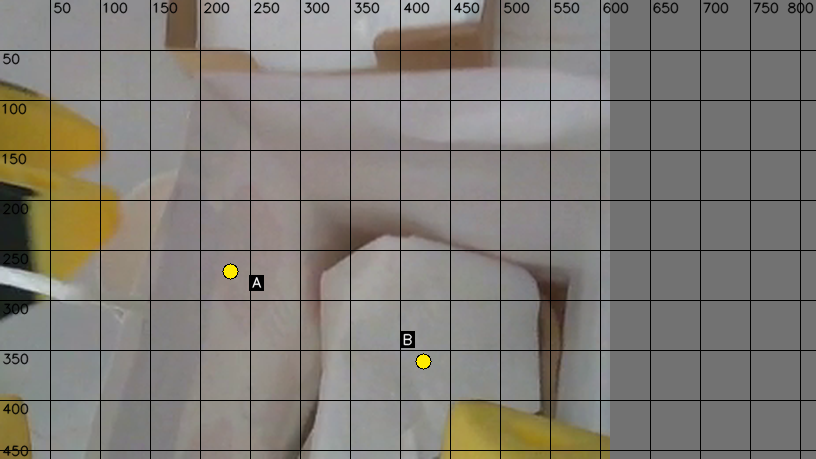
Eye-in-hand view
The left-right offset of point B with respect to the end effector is 7.6 cm to the right.
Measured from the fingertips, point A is 14.0 cm away.
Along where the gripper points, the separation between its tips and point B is 14.5 cm.
